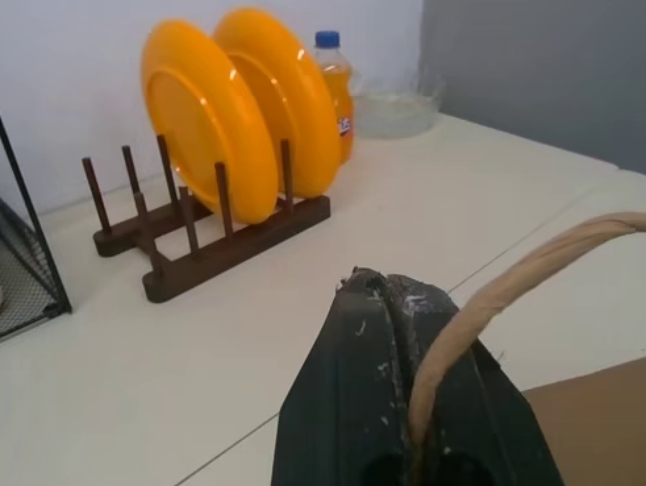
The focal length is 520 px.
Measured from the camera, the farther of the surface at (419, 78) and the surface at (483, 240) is the surface at (419, 78).
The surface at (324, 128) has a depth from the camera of 0.434 m.
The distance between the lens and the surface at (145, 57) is 0.427 m.
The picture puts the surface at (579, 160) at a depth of 0.637 m.
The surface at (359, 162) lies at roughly 0.648 m from the camera.
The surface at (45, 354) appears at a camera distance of 0.384 m.
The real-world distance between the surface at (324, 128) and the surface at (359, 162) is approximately 0.219 m.
